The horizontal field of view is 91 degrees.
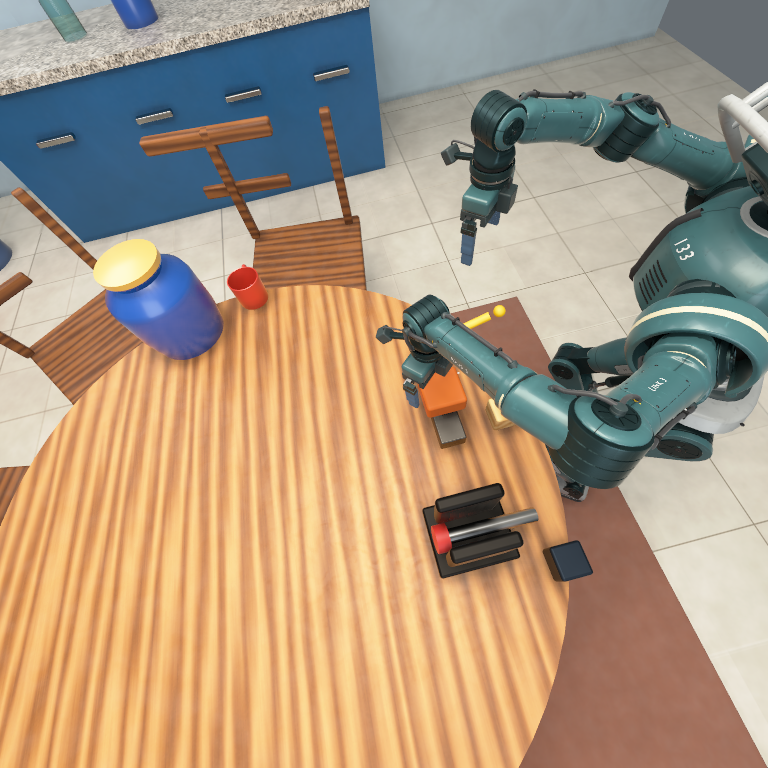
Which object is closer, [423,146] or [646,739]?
[646,739]

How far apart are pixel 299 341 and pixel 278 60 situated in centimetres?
188.0

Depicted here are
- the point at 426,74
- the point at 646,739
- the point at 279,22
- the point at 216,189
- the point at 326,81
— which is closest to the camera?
the point at 646,739

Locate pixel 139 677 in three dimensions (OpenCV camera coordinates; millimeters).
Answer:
(-472, 567, 731)

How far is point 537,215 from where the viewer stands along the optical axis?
2.276 meters

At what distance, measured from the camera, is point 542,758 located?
1178mm

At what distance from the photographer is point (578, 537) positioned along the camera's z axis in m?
1.451

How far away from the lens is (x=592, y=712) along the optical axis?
121.5 cm

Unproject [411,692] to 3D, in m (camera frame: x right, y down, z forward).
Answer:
(0.049, 0.552, 0.677)

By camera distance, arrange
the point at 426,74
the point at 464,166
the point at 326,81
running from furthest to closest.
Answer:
the point at 426,74
the point at 464,166
the point at 326,81

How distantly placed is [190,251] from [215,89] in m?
0.907

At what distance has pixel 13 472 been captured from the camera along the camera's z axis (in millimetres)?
1338

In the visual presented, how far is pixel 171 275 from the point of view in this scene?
91.6 cm

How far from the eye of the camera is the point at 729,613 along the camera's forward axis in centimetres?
130.2

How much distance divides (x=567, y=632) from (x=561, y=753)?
1.081 ft

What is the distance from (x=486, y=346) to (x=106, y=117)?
2643 millimetres

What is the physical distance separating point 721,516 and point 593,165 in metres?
2.150

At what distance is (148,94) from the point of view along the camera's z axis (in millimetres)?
2001

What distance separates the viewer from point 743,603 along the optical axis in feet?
4.299

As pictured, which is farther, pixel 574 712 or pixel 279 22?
pixel 279 22

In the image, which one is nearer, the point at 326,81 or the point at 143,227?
the point at 326,81

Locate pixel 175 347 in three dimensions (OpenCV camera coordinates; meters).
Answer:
(-0.554, -0.097, 1.005)

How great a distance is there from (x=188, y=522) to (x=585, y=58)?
4175 mm
